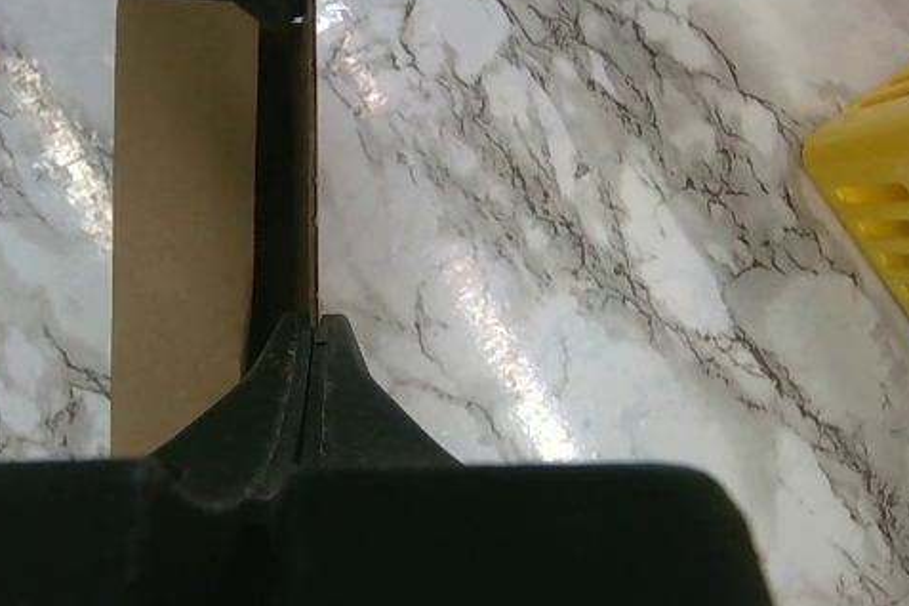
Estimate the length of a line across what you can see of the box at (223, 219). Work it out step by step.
Actual size ≈ 4.1 cm
Edges: (115, 218), (315, 221)
Size in pixels = √((315 - 115)² + (221 - 218)²) = 200 px
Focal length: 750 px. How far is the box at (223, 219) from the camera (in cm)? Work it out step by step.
Distance = focal length · actual size / size in pixels = 750 · 4.1 / 200 = 15.4 cm
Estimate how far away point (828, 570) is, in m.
0.297
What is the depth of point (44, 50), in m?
0.286
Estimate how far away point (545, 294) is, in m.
0.292
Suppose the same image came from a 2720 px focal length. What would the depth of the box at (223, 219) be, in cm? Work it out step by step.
Distance = focal length · actual size / size in pixels = 2720 · 4.1 / 200 = 55.8 cm
